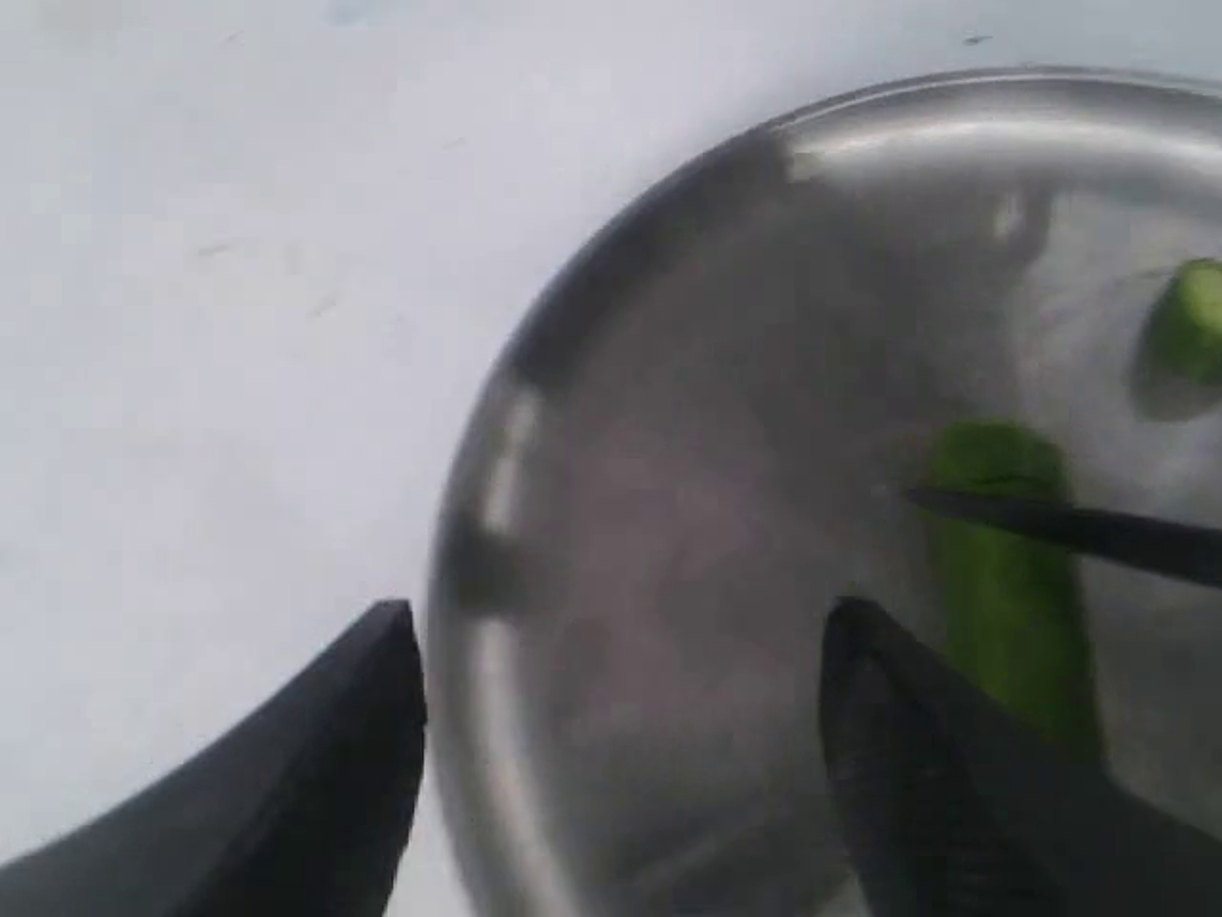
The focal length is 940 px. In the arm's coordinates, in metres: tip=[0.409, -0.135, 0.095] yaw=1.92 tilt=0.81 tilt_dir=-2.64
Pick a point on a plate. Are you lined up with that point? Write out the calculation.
Plate: at (669, 480)
Spot straight below the gripper: (677, 735)
Error right in the picture: about 0.000 m
Error up in the picture: about 0.052 m
Picture right, in the arm's axes = (cos(yaw), sin(yaw)) = (cos(1.92), sin(1.92)) = (-0.342, 0.940)
Picture up, in the arm's axes = (-sin(yaw), cos(yaw)) = (-0.940, -0.342)
Move = error right * picture right + error up * picture up = 0.000 * (-0.342, 0.940) + 0.052 * (-0.940, -0.342) = (-0.049, -0.018) m
Goal = tip + move = (0.409, -0.135) + (-0.049, -0.018) = (0.360, -0.153) m
Distance to move = sqrt((-0.049)^2 + (-0.018)^2) = 0.052 m
Lined up (within 0.02 m)? 0.052 >= 0.02, so no
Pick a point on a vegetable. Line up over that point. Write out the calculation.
Vegetable: at (1003, 575)
Spot straight below the gripper: (677, 735)
Error right in the picture: about 0.066 m
Error up in the picture: about 0.028 m
Picture right, in the arm's axes = (cos(yaw), sin(yaw)) = (cos(1.92), sin(1.92)) = (-0.342, 0.940)
Picture up, in the arm's axes = (-sin(yaw), cos(yaw)) = (-0.940, -0.342)
Move = error right * picture right + error up * picture up = 0.066 * (-0.342, 0.940) + 0.028 * (-0.940, -0.342) = (-0.049, 0.052) m
Goal = tip + move = (0.409, -0.135) + (-0.049, 0.052) = (0.360, -0.083) m
Distance to move = sqrt((-0.049)^2 + 0.052^2) = 0.071 m
Lined up before the move (within 0.02 m)? 0.071 >= 0.02, so no
